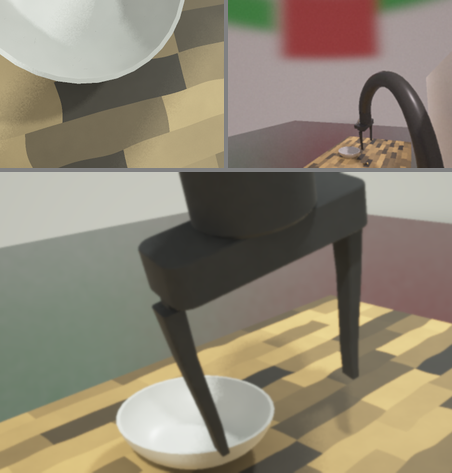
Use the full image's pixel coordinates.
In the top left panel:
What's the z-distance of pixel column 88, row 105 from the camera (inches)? 7.7 in.
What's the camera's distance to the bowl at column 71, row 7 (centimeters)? 19.7 cm.
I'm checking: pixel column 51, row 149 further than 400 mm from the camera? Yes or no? No.
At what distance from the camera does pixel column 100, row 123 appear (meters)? 0.197 m.
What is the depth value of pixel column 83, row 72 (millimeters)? 172 mm.
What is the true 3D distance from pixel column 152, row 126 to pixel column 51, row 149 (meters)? 0.082 m.
